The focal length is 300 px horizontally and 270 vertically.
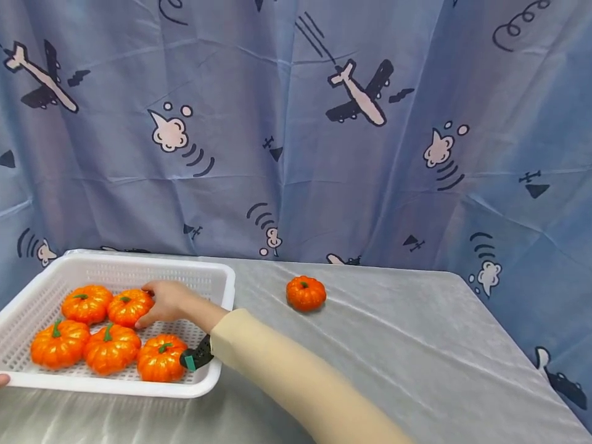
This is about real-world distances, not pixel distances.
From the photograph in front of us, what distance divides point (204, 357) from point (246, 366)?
0.265ft

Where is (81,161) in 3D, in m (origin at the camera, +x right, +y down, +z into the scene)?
(-0.453, -0.143, 0.576)

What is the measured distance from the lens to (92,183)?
596 mm

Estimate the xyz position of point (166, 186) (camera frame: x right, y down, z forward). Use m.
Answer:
(-0.290, -0.087, 0.630)

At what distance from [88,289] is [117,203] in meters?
0.218

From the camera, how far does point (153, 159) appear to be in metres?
0.595

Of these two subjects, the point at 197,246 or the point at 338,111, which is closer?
the point at 338,111

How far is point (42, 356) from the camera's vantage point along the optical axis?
409 mm

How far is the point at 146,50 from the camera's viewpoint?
0.498 meters

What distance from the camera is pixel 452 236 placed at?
0.795 m

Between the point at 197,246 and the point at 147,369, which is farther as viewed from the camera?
the point at 197,246

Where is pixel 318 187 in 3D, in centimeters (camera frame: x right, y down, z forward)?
(4.9, -8.7, 68.2)

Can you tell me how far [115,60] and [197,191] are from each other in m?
0.309

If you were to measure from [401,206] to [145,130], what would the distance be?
23.11 inches

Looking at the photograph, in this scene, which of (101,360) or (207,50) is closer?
(101,360)

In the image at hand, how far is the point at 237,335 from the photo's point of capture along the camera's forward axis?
0.368 m

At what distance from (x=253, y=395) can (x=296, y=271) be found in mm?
332

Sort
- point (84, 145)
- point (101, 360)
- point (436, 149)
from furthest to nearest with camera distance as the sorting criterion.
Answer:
point (436, 149) → point (84, 145) → point (101, 360)

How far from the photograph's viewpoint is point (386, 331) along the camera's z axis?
0.621 m

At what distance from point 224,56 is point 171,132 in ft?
0.619

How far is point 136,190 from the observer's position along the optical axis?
2.027 feet

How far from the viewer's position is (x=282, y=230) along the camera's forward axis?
2.283 feet

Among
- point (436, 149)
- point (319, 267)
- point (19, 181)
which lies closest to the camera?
point (19, 181)
